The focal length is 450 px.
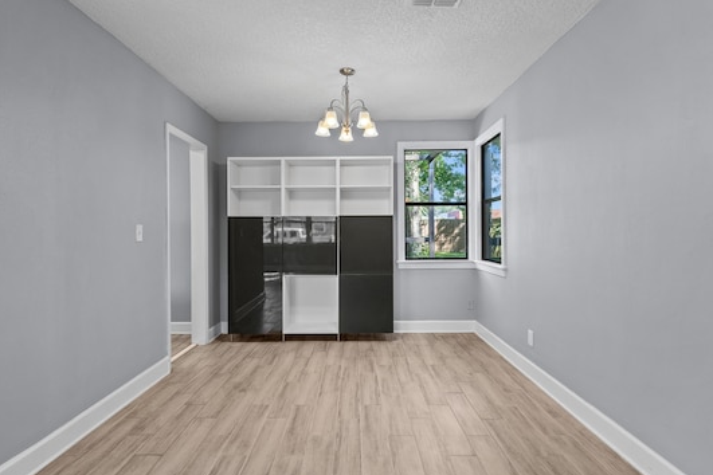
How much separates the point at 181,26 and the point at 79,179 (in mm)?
1157

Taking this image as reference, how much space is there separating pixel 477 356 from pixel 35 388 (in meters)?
3.48

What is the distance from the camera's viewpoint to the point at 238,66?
11.6ft

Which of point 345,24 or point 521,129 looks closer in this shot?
point 345,24

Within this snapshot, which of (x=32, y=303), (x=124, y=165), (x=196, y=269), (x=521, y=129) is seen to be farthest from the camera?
(x=196, y=269)

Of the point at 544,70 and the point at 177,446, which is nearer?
the point at 177,446

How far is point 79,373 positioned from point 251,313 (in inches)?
93.9

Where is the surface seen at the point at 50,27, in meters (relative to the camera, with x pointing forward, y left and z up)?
(2.36, 1.64, 1.13)

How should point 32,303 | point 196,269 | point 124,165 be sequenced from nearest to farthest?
point 32,303, point 124,165, point 196,269

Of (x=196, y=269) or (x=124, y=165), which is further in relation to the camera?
(x=196, y=269)

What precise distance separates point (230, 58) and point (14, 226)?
195 centimetres

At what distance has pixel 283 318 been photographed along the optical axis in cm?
501

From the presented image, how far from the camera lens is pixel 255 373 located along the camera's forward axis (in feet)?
12.6

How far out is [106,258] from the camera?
2898 millimetres

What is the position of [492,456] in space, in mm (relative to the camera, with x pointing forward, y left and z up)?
(2378, -711, -1154)

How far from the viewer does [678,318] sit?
6.64ft

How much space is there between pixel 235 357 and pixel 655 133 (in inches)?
149

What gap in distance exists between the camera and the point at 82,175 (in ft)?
8.68

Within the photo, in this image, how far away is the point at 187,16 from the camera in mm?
2722

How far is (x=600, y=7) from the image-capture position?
2.58 metres

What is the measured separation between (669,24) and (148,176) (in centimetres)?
342

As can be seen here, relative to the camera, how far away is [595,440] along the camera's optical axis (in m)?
2.56

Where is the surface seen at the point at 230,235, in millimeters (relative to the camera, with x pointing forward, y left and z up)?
(4973, 1412, 23)
